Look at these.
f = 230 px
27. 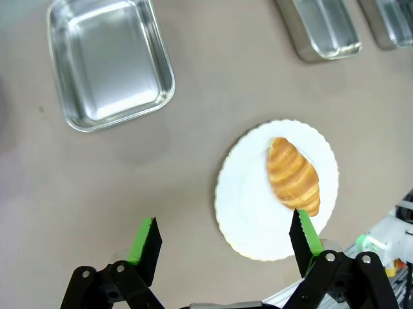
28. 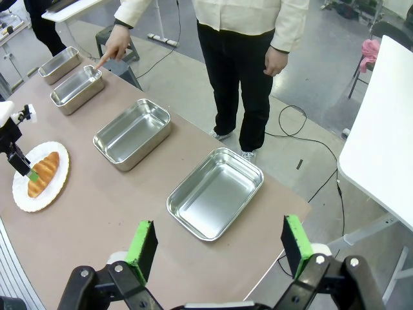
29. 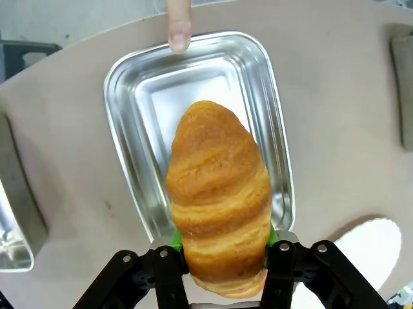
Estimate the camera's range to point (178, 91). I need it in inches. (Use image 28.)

79 inches from the camera.

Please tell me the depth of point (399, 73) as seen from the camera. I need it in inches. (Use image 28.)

Depth: 30 inches.

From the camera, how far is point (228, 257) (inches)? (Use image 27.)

Point (228, 257) sits about 13 inches away.

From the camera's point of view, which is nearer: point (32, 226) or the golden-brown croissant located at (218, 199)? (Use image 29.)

I'd say the golden-brown croissant located at (218, 199).

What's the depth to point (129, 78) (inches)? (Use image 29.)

7 inches from the camera.

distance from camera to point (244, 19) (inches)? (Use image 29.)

8 inches.

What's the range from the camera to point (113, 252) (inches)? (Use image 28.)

17 inches from the camera.

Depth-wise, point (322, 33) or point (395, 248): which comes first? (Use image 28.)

Point (395, 248) is closer to the camera.

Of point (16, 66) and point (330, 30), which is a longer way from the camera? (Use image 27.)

It would be point (330, 30).

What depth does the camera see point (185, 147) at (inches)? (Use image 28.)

That's 23 inches.

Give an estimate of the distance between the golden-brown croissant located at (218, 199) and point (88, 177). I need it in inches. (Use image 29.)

Somewhere around 7 inches.

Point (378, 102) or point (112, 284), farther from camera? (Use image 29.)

Point (378, 102), it's more distant.

